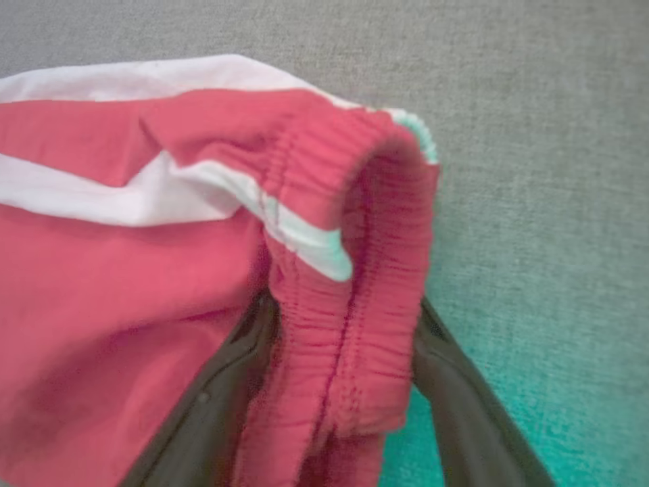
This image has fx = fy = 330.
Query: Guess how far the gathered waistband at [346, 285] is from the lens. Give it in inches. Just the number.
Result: 3.4
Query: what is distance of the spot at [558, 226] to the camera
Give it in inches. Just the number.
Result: 3.7
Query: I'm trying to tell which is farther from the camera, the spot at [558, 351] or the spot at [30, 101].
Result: spot at [30, 101]
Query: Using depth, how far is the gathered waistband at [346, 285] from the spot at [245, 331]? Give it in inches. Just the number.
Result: 1.2
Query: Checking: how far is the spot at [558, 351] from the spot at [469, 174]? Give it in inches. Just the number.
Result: 2.2
